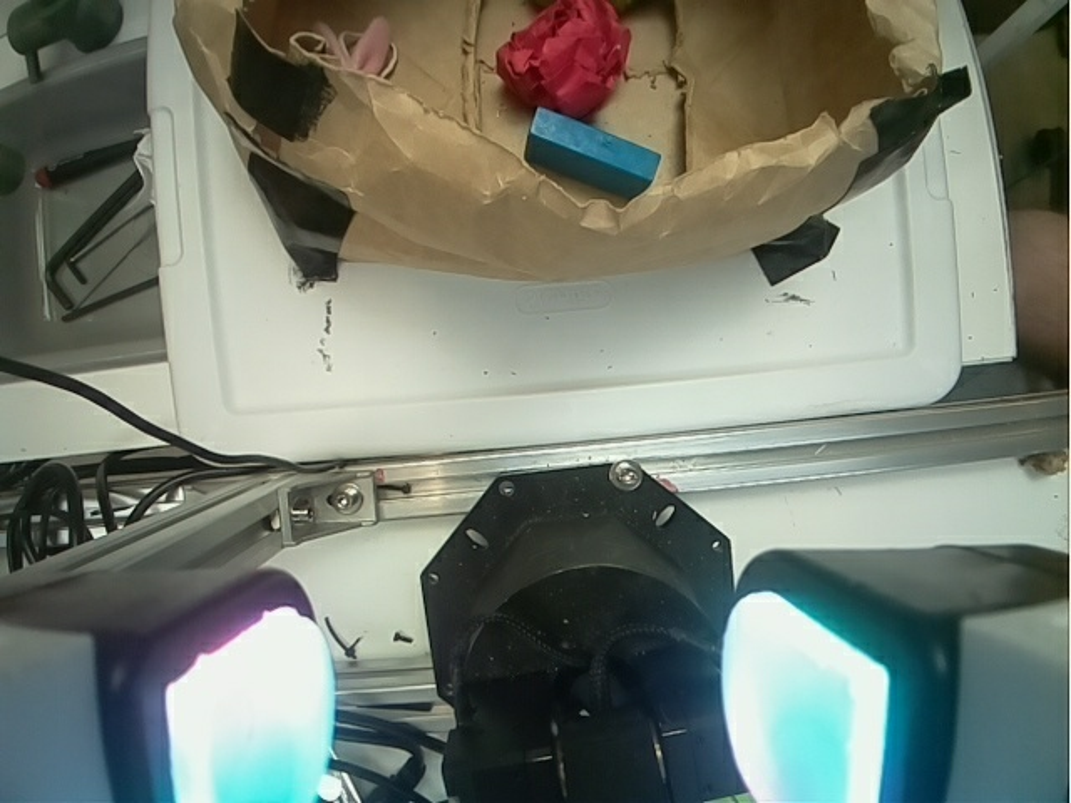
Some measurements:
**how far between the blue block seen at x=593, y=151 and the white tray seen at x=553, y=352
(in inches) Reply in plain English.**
The white tray seen at x=553, y=352 lies at a distance from the blue block seen at x=593, y=151 of about 3.8 in.

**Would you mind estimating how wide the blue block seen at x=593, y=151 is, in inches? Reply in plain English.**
Side to side, the width of the blue block seen at x=593, y=151 is about 1.0 in.

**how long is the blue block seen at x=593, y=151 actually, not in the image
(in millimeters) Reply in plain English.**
End to end, the blue block seen at x=593, y=151 spans about 62 mm.

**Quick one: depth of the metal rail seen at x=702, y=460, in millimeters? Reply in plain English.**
The z-distance from the camera to the metal rail seen at x=702, y=460 is 280 mm.

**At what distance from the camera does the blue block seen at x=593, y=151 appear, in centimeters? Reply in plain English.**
The depth of the blue block seen at x=593, y=151 is 25.4 cm.

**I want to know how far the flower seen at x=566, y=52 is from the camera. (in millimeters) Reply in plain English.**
Along the camera's viewing axis, the flower seen at x=566, y=52 is 241 mm out.

